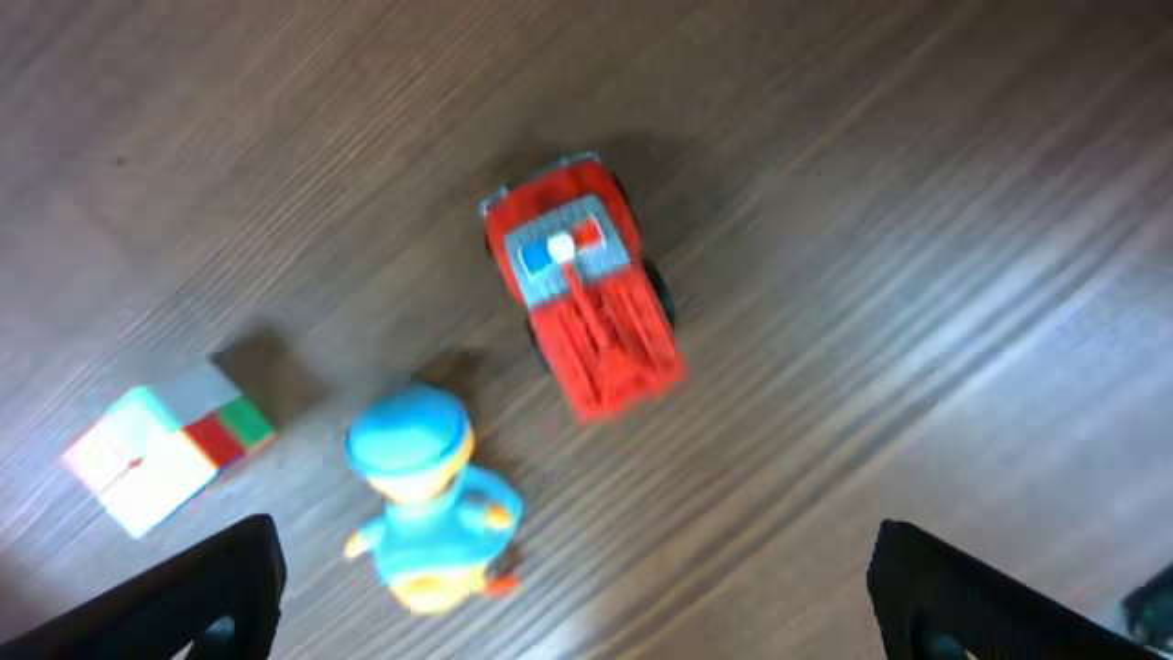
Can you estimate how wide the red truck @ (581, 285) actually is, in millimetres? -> 49mm.
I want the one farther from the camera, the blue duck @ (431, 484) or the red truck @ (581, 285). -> The blue duck.
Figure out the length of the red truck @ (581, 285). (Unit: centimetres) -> 9.4cm.
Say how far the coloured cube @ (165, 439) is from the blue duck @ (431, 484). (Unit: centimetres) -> 11.1cm.
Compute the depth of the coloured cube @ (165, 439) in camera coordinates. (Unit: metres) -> 0.247m.
